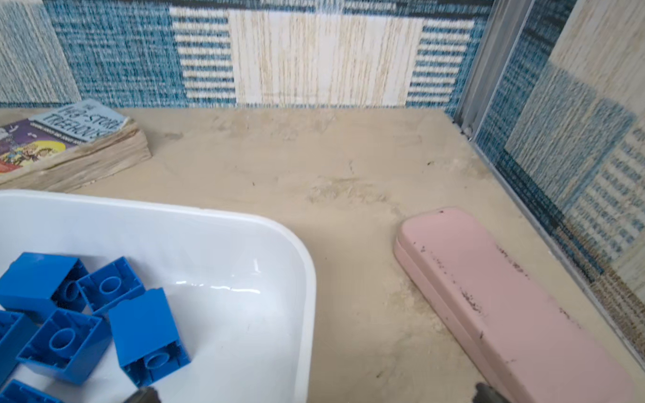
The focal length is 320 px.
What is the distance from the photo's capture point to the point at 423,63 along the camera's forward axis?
19.16 inches

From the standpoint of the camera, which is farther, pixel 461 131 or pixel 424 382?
pixel 461 131

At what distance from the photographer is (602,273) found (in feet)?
0.94

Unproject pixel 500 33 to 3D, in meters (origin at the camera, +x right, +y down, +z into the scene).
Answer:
(0.229, -0.200, 0.435)

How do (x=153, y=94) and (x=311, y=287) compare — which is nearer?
(x=311, y=287)

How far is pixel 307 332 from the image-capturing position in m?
0.15

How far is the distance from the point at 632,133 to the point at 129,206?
1.261 feet

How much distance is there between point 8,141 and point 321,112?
1.141 feet

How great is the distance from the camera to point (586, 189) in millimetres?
306

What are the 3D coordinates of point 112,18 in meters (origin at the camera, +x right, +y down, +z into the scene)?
(-0.258, -0.206, 0.402)

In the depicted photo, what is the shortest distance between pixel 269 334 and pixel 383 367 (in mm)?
78

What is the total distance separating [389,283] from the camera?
0.834ft

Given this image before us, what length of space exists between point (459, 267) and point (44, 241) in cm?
30.5

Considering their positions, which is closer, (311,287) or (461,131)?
(311,287)

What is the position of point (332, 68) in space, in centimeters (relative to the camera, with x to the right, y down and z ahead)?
(1.4, -17.5, 47.2)

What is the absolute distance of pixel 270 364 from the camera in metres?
0.20

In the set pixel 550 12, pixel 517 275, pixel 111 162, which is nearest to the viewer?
pixel 517 275

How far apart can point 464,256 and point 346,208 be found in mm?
116

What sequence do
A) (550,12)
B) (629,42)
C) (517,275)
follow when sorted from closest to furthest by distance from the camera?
1. (517,275)
2. (629,42)
3. (550,12)

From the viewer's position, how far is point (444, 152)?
0.41m

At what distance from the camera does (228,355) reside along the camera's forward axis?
0.660 feet

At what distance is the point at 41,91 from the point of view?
43.6cm

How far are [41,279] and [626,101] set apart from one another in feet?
1.48
